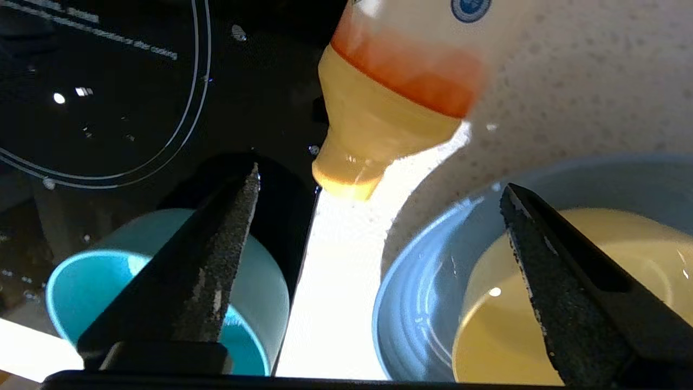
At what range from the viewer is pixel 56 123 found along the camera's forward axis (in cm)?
18.0

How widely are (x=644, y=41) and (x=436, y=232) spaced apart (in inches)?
3.96

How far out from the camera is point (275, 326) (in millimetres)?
172

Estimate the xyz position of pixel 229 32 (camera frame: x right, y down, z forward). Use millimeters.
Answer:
(-48, -68, 143)

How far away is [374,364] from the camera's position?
0.235 metres

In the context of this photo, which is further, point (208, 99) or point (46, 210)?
point (46, 210)

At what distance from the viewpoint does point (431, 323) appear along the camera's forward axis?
199mm

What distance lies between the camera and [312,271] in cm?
20.3

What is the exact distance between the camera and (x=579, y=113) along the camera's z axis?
0.133 m

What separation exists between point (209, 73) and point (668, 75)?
0.175m

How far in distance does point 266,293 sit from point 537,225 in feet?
0.414

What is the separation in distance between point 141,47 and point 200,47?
0.028 metres

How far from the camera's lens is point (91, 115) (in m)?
0.173

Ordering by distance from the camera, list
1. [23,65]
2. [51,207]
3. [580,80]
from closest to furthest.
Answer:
[580,80] < [23,65] < [51,207]

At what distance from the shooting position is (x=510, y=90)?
13.2cm

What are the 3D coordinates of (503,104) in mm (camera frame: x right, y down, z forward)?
(60, -36, 135)

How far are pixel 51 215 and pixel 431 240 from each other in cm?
22.9

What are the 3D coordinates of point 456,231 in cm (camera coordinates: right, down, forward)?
(5.1, 1.5, 16.5)

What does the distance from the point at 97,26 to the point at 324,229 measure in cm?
13.6

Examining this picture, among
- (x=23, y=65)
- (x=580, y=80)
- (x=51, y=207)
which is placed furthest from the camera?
(x=51, y=207)

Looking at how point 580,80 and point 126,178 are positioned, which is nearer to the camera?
point 580,80

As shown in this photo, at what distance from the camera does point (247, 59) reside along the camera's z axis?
0.483 feet
